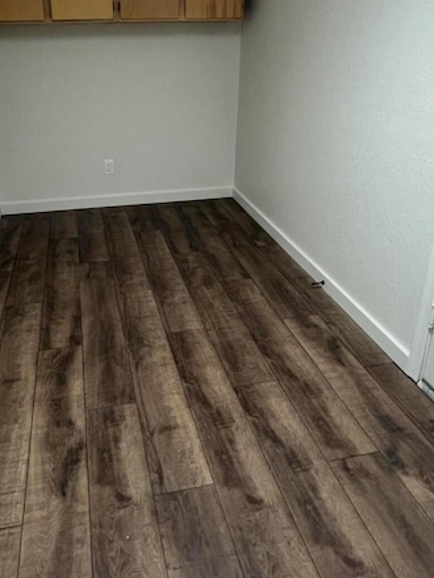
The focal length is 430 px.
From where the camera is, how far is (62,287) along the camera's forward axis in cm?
245

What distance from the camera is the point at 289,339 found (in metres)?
2.24

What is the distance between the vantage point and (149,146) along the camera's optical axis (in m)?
3.28

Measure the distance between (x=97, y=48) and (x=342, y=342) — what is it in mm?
2470

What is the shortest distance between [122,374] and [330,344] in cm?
97

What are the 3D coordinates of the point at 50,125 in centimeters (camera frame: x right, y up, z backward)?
(-126, 123, -296)

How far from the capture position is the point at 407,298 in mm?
2017

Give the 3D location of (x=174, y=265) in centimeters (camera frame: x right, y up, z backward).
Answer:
(-28, 18, -273)

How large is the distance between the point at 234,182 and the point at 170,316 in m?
1.75

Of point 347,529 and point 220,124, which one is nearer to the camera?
point 347,529

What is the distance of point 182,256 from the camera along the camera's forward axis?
9.27ft

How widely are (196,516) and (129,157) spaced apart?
2.55 m

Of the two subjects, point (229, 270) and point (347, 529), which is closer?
point (347, 529)

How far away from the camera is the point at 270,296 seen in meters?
2.52

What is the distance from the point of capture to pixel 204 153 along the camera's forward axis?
3465 millimetres

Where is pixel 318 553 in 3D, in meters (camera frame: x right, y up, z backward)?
(0.27, -0.70, -1.47)

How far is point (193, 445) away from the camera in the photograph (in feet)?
5.66

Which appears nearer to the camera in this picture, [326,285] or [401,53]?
[401,53]

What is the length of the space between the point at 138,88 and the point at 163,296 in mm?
1660

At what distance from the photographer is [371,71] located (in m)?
1.88

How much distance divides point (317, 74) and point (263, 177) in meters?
0.96

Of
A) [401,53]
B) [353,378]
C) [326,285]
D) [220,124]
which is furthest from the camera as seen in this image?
[220,124]

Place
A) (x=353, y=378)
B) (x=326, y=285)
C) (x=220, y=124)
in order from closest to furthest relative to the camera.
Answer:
1. (x=353, y=378)
2. (x=326, y=285)
3. (x=220, y=124)
